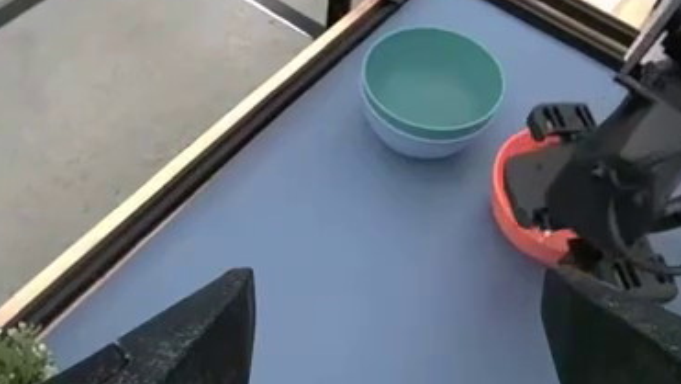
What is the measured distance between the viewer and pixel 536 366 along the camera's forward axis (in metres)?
0.568

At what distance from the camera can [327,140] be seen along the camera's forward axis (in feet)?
2.288

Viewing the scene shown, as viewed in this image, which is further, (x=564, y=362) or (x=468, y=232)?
(x=468, y=232)

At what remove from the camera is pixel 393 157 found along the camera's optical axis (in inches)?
27.24

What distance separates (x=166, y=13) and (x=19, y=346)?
190.5cm

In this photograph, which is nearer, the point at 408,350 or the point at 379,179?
the point at 408,350

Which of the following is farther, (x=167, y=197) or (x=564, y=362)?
(x=167, y=197)

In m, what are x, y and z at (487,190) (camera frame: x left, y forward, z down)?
(-0.167, 0.677, -0.002)

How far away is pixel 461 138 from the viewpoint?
24.19 inches

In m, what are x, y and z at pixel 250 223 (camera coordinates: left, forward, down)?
(0.095, 0.628, 0.033)

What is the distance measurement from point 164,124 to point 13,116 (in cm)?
44.2

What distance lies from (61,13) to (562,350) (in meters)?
2.258

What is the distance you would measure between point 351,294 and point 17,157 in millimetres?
1452

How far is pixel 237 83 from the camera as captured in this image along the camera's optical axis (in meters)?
1.915

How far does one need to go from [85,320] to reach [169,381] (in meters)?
0.544

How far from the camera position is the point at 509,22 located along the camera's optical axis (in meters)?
0.839

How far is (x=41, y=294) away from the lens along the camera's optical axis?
1.815ft

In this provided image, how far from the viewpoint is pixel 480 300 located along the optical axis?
601mm

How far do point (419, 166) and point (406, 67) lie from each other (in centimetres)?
11.5

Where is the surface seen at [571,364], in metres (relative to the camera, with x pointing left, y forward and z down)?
(-0.037, 0.095, 0.028)

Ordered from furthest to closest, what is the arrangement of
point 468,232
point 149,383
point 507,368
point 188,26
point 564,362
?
point 188,26, point 468,232, point 507,368, point 564,362, point 149,383

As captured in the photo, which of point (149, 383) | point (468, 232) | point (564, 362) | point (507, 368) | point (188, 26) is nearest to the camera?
point (149, 383)

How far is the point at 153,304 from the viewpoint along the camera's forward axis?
0.570 meters
